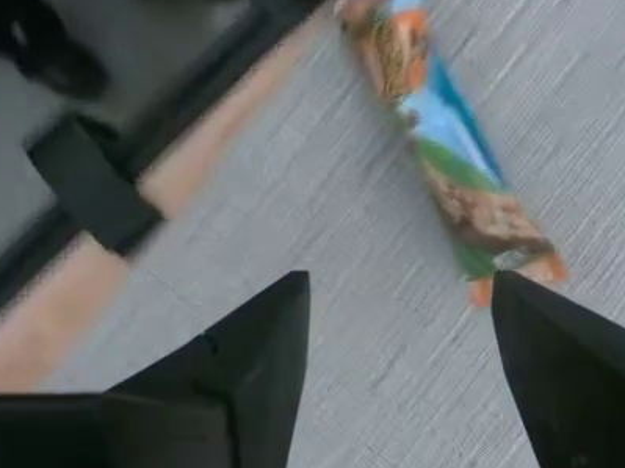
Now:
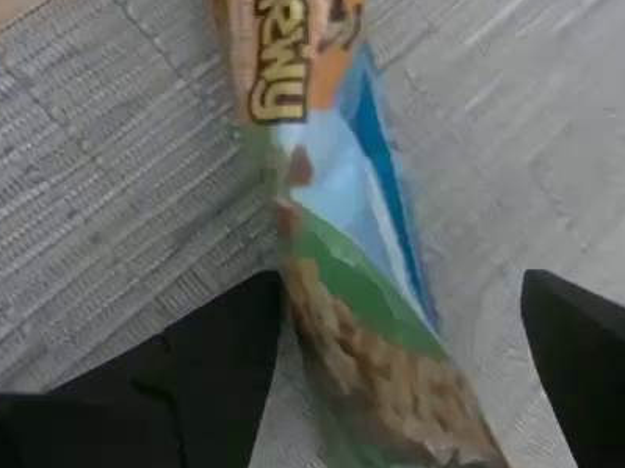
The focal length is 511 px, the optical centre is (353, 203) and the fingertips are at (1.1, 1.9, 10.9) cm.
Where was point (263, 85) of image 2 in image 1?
[386, 85]
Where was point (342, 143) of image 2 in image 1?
[433, 102]
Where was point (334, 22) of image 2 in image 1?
[414, 48]
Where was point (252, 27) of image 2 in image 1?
[377, 60]
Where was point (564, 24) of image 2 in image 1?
out of view
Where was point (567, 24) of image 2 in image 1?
out of view
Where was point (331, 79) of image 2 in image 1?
[419, 73]
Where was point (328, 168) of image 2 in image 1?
[425, 115]
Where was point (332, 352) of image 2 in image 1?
[445, 199]
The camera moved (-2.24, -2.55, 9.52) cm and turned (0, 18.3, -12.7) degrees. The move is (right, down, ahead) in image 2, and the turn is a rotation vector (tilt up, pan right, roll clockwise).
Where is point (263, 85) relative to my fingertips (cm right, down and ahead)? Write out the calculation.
In image 1: (386, 85)
Lens distortion: small, but there's too little parallax to triangulate reliably
Estimated depth ≈ 8.9 cm
Right of the camera = (x − centre x) × depth ÷ focal length = (263 − 353) × 8.9 ÷ 511 = -1.6 cm
Down from the camera = (y − centre y) × depth ÷ focal length = (85 − 203) × 8.9 ÷ 511 = -2.1 cm
Offset = (right, down, depth) − fingertips = (-1.6, -2.1, 8.9) − (1.1, 1.9, 10.9) = (-2.7, -4.0, -2.0) cm
Between the fingers? no
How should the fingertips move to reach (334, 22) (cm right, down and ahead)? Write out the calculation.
In image 1: (414, 48)
Lens distortion: small
With the camera's turn undone = (414, 48) rotated by (0, -18.3, 12.7) degrees = (284, 47)
Shift in x = 284 − 334 = -50 px
Pixels from centre = 284 − 353 = -69 px
Depth = (focal length × move right − pixels from centre × move ahead) ÷ shift = (511 × (-2.24) − (-69) × 9.52) ÷ (-50) = (-1144.64 − (-656.88)) ÷ (-50) = -487.76 ÷ (-50) = 9.8 cm
Right of the camera = (x − centre x) × depth ÷ focal length = (334 − 353) × 9.8 ÷ 511 = -0.4 cm
Down from the camera = (y − centre y) × depth ÷ focal length = (22 − 203) × 9.8 ÷ 511 = -3.5 cm
Offset = (right, down, depth) − fingertips = (-0.4, -3.5, 9.8) − (1.1, 1.9, 10.9) = (-1.5, -5.4, -1.1) cm
Between the fingers? no
